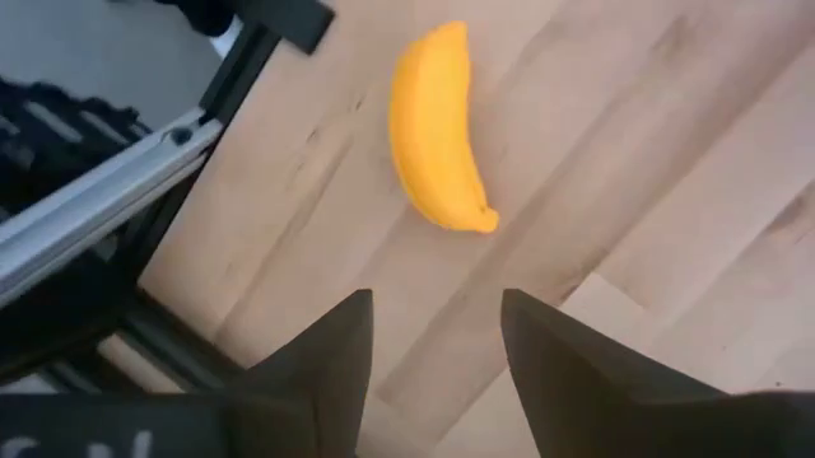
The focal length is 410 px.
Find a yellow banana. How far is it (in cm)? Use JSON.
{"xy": [437, 127], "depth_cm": 17.3}
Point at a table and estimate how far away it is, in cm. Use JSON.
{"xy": [662, 191], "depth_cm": 19.3}
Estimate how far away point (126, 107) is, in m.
0.228
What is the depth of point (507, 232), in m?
0.207
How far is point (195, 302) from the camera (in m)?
0.240
